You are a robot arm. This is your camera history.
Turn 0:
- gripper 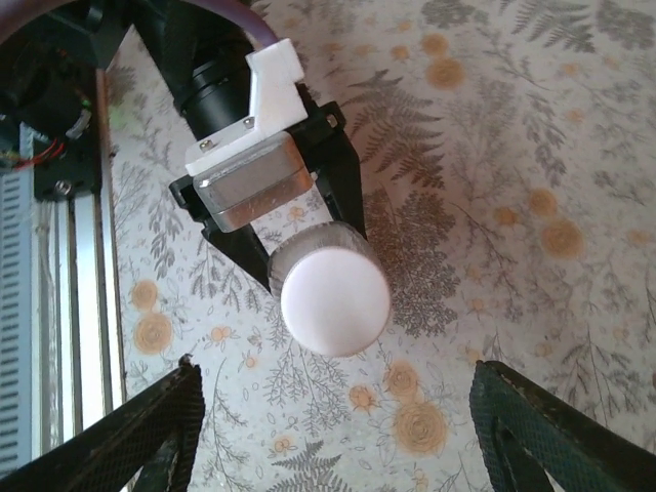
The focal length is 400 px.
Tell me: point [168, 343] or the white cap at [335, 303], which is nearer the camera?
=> the white cap at [335, 303]
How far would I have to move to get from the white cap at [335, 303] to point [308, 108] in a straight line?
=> about 0.077 metres
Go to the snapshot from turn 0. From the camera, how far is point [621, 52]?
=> about 0.425 metres
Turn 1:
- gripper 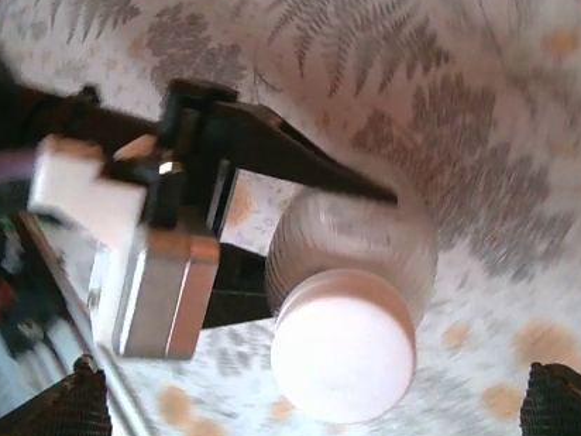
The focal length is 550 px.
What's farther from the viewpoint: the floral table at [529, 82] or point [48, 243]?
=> point [48, 243]
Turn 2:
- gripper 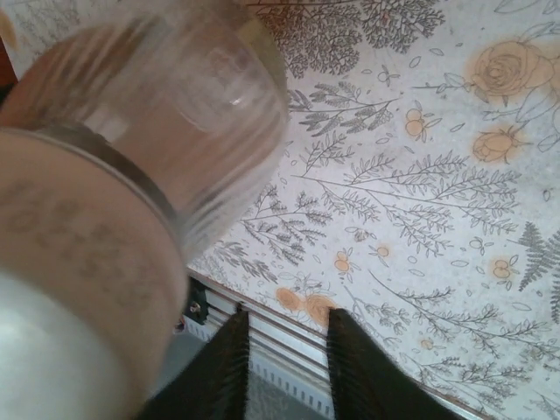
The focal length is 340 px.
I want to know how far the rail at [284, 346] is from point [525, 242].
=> about 0.270 metres
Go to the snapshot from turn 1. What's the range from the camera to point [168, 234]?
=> about 0.159 metres
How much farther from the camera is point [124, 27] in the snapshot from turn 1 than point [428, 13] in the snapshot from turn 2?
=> 0.317 metres
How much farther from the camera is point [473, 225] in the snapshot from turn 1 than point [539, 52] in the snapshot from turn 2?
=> 0.176 metres
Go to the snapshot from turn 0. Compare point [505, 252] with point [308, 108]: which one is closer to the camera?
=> point [308, 108]
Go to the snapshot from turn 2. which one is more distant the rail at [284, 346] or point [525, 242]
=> the rail at [284, 346]
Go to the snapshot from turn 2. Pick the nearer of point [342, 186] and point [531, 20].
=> point [531, 20]
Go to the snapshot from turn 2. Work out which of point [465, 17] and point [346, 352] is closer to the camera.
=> point [346, 352]
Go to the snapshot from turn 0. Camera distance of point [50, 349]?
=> about 0.388 metres
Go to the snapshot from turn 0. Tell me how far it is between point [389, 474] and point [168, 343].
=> about 0.235 metres
